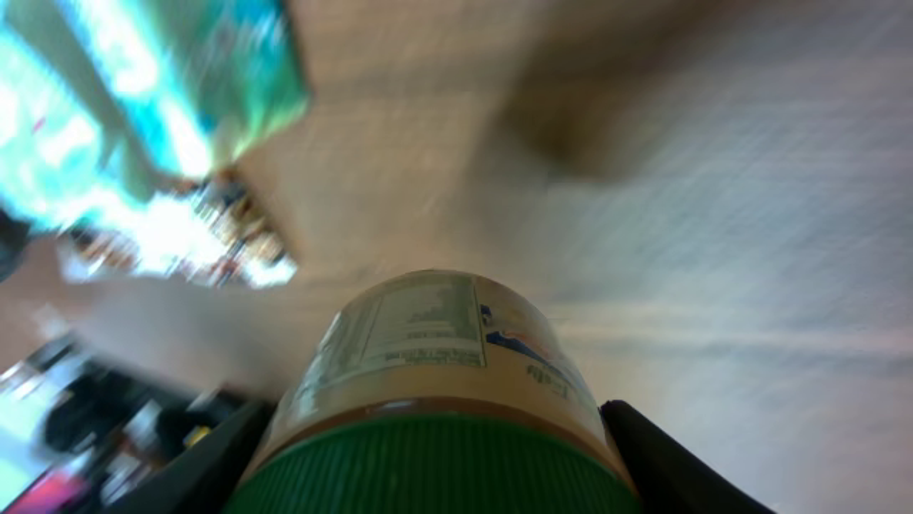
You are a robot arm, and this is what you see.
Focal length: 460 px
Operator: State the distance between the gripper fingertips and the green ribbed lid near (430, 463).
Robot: About 3.8 centimetres
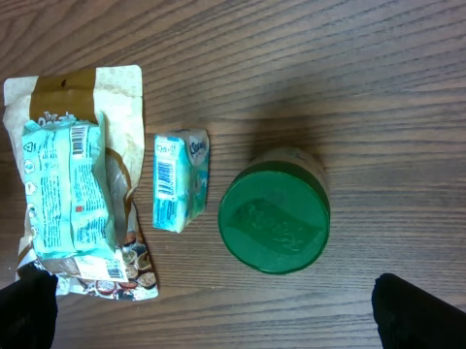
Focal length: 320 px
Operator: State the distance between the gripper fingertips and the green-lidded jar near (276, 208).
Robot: About 9.1 centimetres
